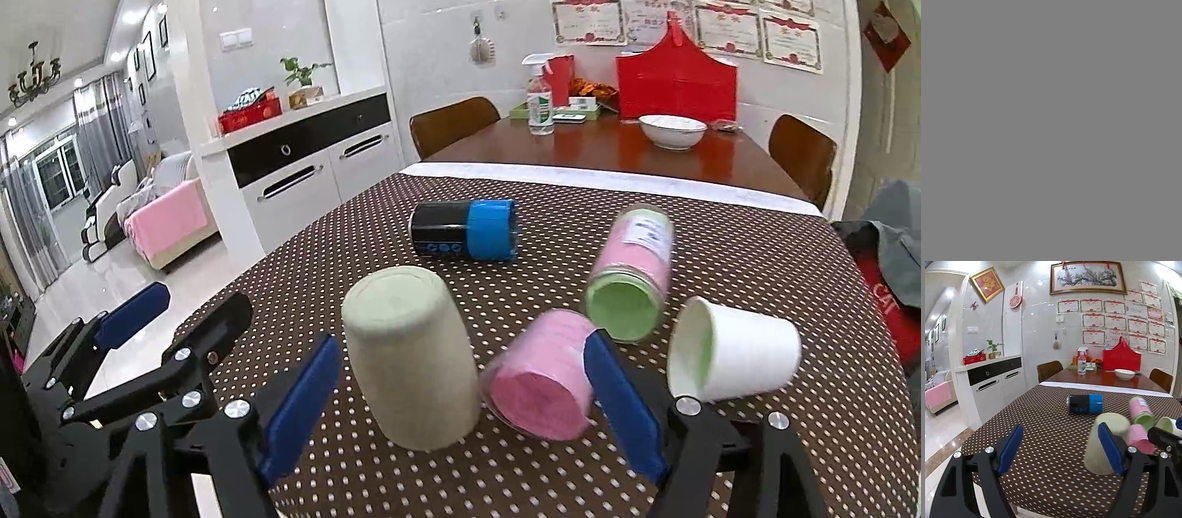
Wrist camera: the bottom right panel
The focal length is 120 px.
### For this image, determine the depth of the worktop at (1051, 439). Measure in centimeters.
I'd estimate 29.3 centimeters.

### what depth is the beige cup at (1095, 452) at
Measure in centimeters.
That's 17.3 centimeters.

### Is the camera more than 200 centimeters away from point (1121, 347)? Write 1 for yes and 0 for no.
0

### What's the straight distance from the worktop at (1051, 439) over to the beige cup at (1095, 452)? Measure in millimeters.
The distance is about 144 millimeters.

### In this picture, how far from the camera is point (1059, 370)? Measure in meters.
Roughly 1.228 meters.

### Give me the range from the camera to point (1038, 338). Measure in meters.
About 1.524 meters from the camera.

